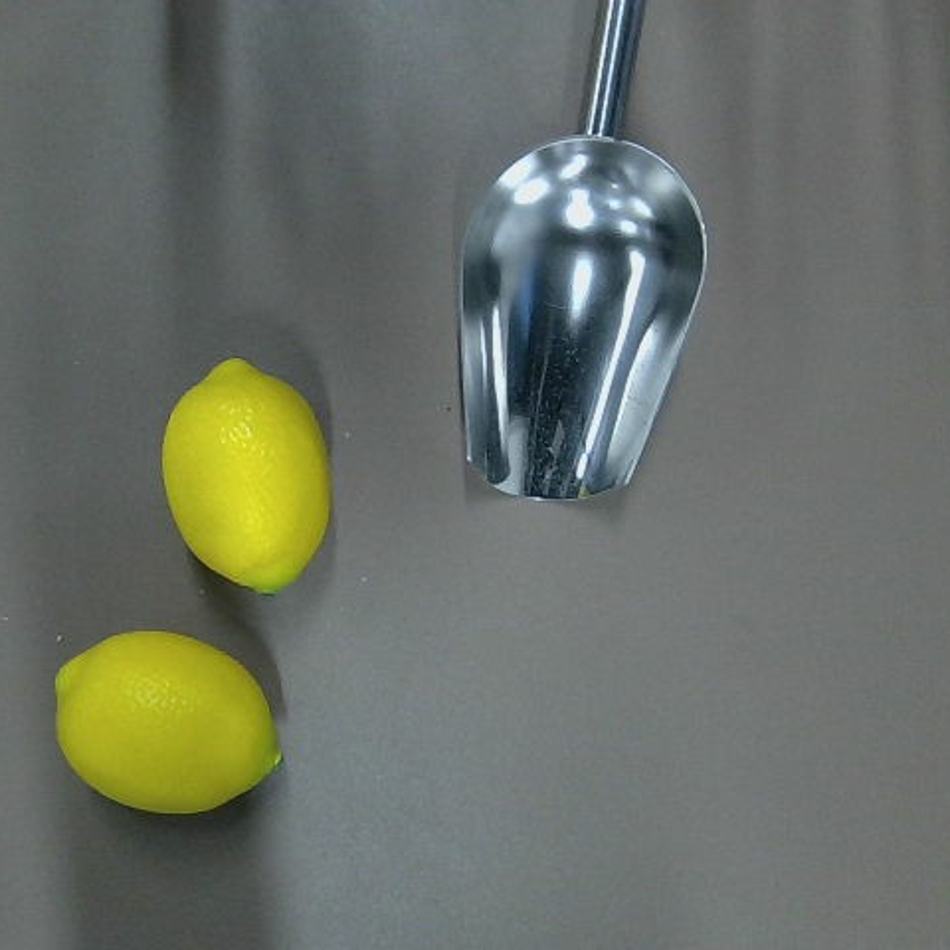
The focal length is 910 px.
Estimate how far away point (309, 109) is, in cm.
39.8
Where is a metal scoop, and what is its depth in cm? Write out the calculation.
Pixel: (586, 246)
Opposite edges: (464, 249), (703, 249)
Span in pixels = 703 - 464 = 239 px
Physical span ≈ 9.5 cm
Distance from the camera = focal length · physical span / span in pixels = 910 · 9.5 / 239 = 36.2 cm
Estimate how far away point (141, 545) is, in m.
0.399
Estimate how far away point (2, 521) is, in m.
0.397
